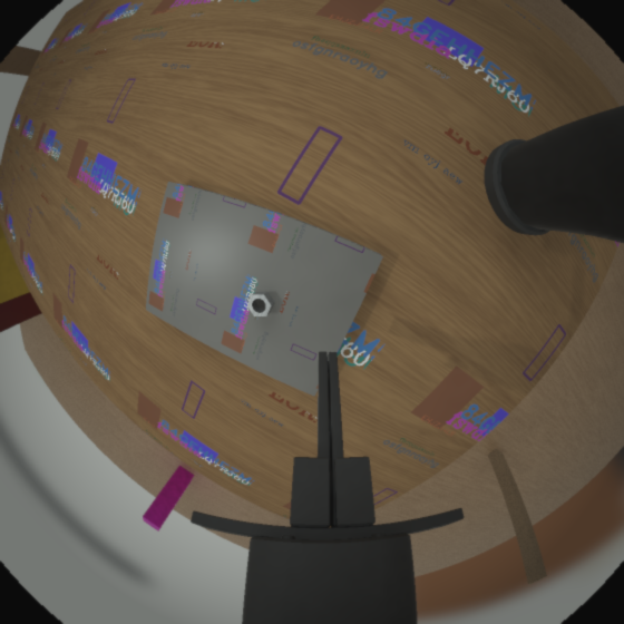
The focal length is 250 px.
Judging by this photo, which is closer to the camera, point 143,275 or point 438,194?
point 438,194

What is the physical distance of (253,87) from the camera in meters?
0.17

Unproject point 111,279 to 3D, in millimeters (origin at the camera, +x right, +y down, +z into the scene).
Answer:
(-285, -47, 271)

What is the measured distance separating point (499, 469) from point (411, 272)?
69.87 inches

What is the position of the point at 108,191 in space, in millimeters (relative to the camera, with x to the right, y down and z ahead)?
(-279, -166, 230)

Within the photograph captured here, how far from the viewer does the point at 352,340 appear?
0.23 meters

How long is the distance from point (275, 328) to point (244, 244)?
79 millimetres

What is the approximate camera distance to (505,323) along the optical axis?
0.20m

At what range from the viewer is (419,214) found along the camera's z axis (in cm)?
18.5

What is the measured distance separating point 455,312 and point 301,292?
0.14 metres

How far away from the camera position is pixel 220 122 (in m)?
0.18

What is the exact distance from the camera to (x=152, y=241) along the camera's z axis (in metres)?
0.24

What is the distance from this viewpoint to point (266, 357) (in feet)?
0.76

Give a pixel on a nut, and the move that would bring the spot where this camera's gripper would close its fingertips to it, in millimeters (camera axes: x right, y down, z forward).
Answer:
(256, 308), offset (-59, -35, 46)

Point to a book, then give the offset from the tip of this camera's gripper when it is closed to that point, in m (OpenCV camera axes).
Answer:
(244,261), offset (-0.069, -0.075, 0.039)

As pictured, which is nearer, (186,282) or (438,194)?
(438,194)

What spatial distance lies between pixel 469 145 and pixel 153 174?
0.33m

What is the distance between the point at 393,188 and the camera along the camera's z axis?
18.3 centimetres

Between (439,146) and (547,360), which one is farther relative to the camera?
(547,360)
